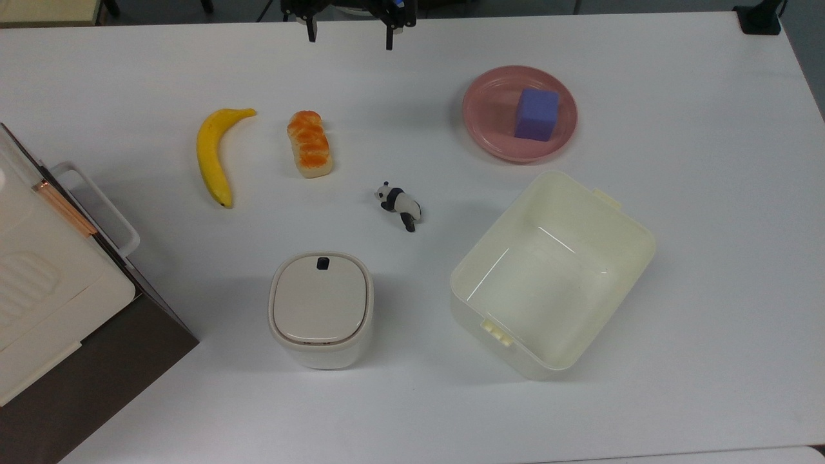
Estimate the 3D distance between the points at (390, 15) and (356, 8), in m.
0.04
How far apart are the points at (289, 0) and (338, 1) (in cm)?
5.4
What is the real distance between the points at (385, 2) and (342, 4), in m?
0.05
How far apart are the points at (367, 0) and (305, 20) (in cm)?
9.1
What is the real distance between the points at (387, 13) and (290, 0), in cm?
10.7
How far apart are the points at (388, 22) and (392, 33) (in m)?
0.03
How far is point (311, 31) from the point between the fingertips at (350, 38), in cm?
4.9
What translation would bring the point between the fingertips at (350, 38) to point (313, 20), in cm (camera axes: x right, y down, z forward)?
-4.1, -1.3, -2.5
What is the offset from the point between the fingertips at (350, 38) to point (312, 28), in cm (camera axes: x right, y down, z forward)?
-4.2, -0.3, -2.7
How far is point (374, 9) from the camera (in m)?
0.62
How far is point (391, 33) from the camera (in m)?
0.67
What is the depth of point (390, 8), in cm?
65.3
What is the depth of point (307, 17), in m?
0.65
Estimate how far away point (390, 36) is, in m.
0.67
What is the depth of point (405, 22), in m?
0.65
